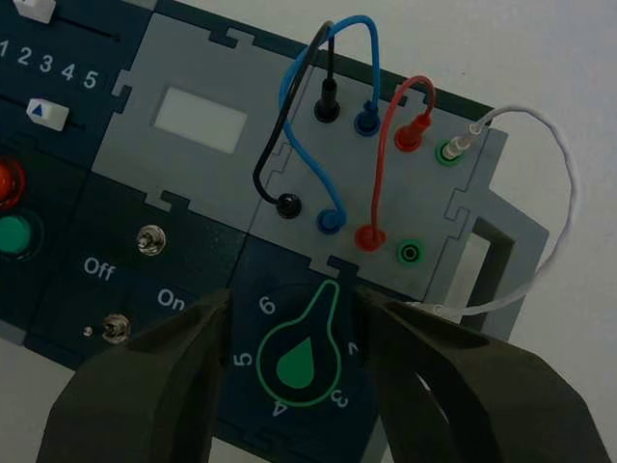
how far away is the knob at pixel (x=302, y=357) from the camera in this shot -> 7.8 in.
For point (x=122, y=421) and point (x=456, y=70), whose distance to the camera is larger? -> Point (x=456, y=70).
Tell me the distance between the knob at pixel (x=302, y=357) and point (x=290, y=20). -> 9.9 in.
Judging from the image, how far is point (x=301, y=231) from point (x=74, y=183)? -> 5.2 in.
